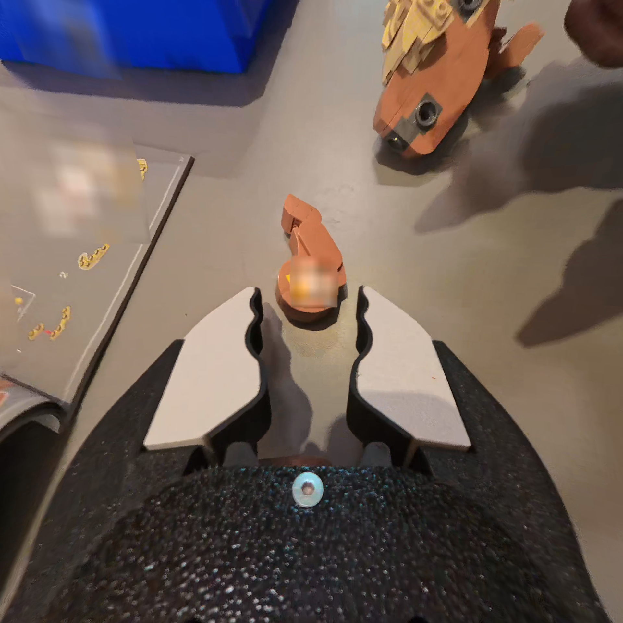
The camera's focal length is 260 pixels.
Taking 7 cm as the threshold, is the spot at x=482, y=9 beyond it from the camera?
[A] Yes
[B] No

[A]

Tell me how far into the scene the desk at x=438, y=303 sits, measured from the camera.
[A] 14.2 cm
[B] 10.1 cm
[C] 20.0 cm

[A]

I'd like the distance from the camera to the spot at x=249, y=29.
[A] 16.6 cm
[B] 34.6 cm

[A]

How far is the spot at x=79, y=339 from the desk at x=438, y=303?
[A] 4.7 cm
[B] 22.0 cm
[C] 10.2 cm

[B]

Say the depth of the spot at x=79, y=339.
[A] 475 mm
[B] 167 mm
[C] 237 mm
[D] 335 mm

[B]

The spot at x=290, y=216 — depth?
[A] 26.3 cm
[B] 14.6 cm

[B]

